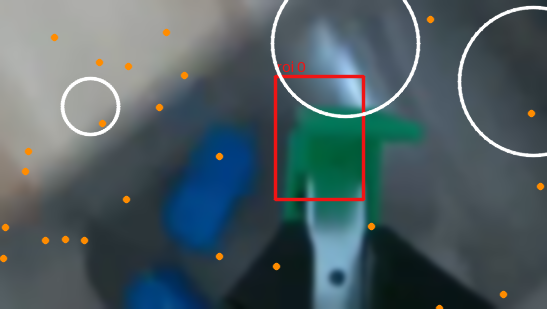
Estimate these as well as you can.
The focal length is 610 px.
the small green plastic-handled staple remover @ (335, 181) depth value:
107 millimetres
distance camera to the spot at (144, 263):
228 millimetres
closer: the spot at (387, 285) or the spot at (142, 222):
the spot at (387, 285)
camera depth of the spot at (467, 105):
221 millimetres
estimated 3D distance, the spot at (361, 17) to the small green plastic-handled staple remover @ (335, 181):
129 millimetres
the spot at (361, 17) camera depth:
221 millimetres
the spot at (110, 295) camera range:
229 millimetres
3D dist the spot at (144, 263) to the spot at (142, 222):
15 millimetres
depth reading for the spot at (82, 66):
225 millimetres
